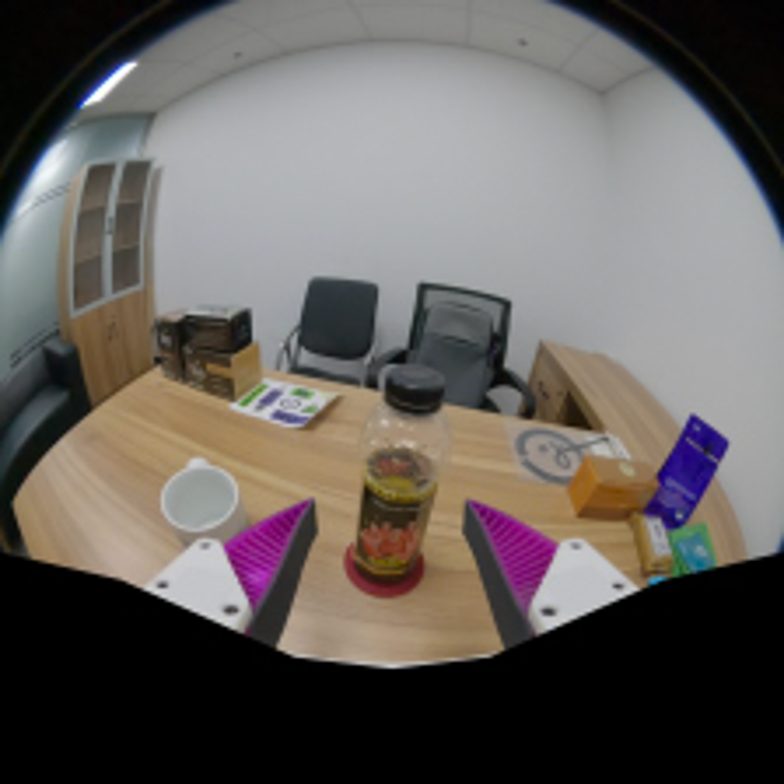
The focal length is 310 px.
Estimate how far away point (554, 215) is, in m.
1.29
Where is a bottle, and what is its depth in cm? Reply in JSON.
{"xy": [397, 481], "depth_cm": 20.5}
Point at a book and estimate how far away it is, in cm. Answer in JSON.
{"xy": [285, 404], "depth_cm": 56.9}
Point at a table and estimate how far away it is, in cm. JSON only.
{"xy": [316, 474], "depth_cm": 42.2}
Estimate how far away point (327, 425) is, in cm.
53.2
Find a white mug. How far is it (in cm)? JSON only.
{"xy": [201, 502], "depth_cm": 28.3}
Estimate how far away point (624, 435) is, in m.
0.61
